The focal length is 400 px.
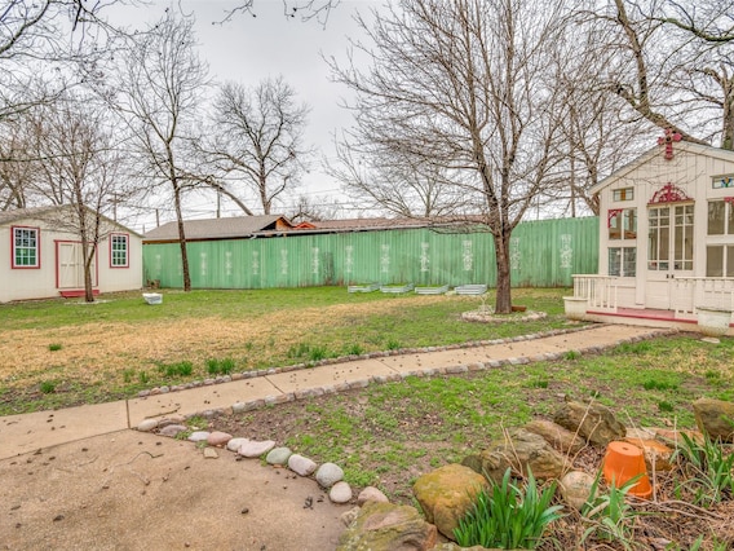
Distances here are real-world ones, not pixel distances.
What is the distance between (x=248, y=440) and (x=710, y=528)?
2669mm

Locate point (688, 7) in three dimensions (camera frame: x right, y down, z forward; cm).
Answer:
(513, -428, 628)

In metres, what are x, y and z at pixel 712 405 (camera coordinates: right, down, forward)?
(2.15, 0.81, 2.45)

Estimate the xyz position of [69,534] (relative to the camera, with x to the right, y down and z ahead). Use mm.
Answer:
(-1444, 1258, 1989)

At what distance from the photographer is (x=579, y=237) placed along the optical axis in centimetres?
1221

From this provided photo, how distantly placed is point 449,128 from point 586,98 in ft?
8.15

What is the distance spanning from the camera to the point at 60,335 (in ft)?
23.6

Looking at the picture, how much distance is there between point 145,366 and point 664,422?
5.39m

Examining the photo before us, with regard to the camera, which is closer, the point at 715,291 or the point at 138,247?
the point at 715,291

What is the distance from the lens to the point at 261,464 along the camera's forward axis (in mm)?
2646

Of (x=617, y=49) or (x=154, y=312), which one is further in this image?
(x=154, y=312)

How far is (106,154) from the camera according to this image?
39.9ft

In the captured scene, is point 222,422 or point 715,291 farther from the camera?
point 715,291

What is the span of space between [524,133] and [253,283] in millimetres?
13445

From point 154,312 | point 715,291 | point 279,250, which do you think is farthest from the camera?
point 279,250

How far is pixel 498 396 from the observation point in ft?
12.0

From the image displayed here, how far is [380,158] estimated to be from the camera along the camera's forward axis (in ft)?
23.9

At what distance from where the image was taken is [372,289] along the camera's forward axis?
573 inches

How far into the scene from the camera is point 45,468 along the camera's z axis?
2614 millimetres

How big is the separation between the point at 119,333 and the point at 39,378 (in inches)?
109

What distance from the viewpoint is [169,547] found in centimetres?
188

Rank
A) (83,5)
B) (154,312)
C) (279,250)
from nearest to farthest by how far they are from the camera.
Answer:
(83,5) → (154,312) → (279,250)

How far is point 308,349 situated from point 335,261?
36.1ft
